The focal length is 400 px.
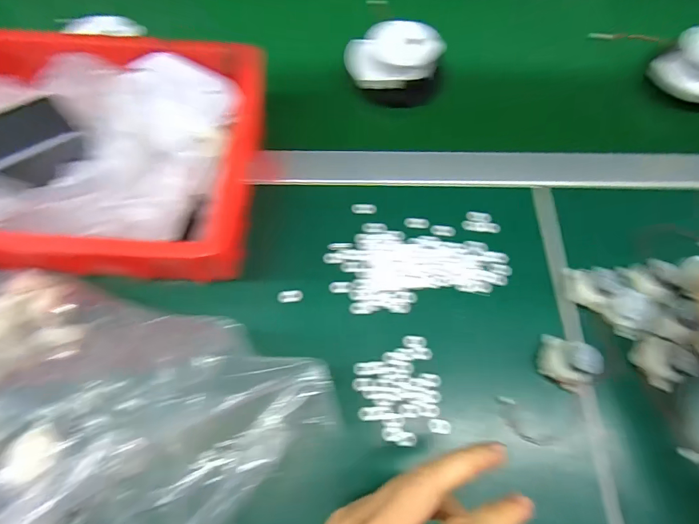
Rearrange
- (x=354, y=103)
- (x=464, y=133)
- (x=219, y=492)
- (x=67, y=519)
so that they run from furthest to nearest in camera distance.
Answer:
(x=464, y=133) > (x=354, y=103) > (x=219, y=492) > (x=67, y=519)

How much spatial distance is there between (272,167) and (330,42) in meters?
0.164

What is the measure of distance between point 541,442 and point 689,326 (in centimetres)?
15.8

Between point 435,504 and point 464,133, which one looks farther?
point 464,133

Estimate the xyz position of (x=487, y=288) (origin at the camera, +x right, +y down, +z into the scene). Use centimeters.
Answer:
(12.4, 2.4, 35.6)

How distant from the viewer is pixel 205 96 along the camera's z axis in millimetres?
367

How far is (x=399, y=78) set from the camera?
0.419m

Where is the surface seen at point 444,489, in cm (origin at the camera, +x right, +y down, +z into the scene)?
(4.9, 11.8, 20.5)

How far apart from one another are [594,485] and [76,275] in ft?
1.458

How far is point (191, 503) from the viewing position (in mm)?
237

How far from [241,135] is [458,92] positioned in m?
0.496

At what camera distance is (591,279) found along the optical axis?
34.3cm

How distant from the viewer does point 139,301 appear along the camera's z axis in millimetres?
337

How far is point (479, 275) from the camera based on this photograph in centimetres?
36.2

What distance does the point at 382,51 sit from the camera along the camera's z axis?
412 mm

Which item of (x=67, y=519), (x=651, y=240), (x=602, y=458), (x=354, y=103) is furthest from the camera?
(x=354, y=103)

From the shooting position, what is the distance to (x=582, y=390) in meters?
0.329

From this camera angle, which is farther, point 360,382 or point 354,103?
point 354,103

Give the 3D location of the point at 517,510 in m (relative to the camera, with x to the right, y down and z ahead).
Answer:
(0.087, 0.128, 0.205)

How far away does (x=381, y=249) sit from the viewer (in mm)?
366

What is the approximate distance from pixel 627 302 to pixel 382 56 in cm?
32.7

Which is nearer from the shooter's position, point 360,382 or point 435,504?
point 435,504

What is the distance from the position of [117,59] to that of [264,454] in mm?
347
